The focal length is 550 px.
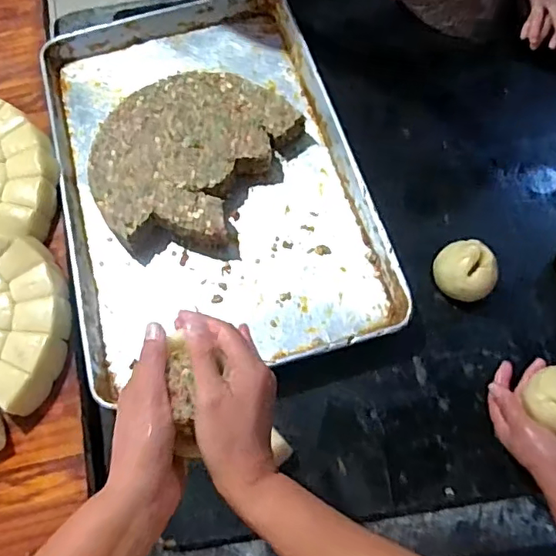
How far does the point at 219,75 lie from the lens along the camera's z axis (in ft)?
2.65

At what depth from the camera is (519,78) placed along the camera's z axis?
862 mm

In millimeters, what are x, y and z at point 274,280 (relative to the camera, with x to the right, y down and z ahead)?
(-7, 3, 742)

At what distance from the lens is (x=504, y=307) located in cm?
73.6

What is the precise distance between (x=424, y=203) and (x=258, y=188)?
23.6 cm

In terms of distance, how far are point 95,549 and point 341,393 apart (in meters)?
0.40

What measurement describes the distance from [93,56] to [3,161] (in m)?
0.26

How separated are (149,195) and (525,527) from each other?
0.60 m

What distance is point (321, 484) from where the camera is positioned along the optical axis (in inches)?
25.95

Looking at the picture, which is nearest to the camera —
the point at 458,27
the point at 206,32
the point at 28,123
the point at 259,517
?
the point at 259,517

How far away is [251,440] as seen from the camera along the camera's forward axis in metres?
0.38

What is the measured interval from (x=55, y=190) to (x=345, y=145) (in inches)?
16.04

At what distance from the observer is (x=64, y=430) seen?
64.3cm

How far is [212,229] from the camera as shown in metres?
0.72

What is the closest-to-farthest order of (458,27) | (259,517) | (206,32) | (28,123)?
1. (259,517)
2. (458,27)
3. (28,123)
4. (206,32)

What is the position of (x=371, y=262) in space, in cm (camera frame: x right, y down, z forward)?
(12.2, -2.1, 74.4)

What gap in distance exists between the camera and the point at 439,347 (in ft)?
2.36

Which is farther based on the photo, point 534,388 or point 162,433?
point 534,388

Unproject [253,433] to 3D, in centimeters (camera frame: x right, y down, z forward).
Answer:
(-1.8, 10.8, 38.6)

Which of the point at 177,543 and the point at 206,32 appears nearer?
the point at 177,543

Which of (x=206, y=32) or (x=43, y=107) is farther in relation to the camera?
(x=206, y=32)

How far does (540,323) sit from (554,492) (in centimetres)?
22.9

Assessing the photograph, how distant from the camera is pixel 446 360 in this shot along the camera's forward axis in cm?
71.3
